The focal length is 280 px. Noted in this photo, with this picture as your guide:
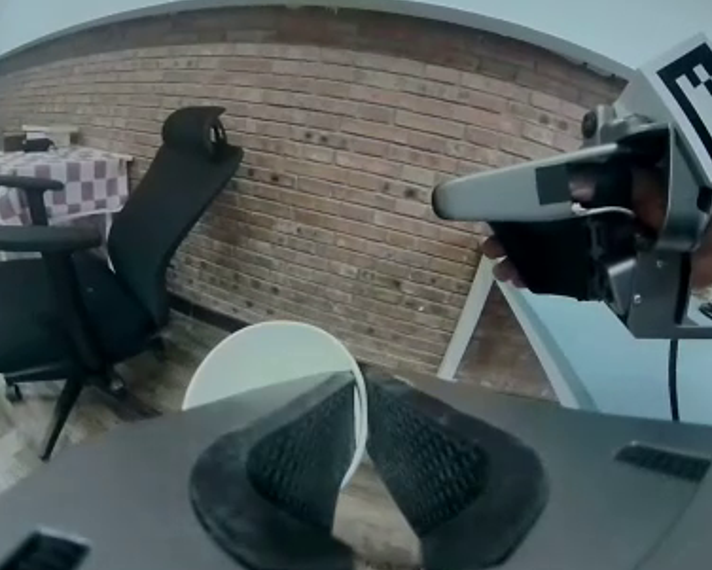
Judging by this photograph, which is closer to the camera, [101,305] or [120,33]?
[101,305]

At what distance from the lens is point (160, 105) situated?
955 millimetres

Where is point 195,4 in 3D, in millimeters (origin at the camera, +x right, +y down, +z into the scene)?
(-622, -1029, 673)

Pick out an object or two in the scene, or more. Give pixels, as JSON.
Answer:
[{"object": "cup", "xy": [273, 370]}]

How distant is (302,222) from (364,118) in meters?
0.447

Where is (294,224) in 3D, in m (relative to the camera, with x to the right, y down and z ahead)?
(-0.237, -0.229, 1.063)

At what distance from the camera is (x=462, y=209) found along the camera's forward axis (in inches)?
5.59

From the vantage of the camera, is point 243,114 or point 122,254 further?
point 243,114

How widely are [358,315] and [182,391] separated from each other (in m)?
0.752

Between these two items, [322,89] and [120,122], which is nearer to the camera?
[322,89]

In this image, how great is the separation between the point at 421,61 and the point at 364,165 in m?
0.403

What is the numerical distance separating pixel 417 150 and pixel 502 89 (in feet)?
1.157

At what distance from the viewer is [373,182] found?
3.085ft

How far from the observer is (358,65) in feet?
2.541

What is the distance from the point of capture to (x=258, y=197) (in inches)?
41.17

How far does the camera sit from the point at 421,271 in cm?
104.6

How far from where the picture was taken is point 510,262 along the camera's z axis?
6.63 inches

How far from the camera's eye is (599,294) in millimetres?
145
